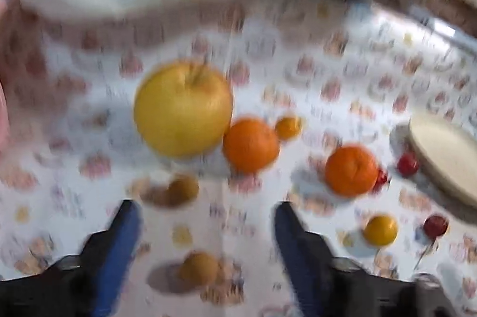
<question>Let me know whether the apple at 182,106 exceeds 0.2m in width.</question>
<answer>No</answer>
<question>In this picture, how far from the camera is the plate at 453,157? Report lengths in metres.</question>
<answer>0.307</answer>
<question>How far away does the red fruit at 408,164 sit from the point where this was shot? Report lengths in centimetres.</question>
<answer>26.8</answer>
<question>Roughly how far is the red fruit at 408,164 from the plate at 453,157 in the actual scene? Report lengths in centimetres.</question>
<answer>13.6</answer>
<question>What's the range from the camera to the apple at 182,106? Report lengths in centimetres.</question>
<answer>22.6</answer>
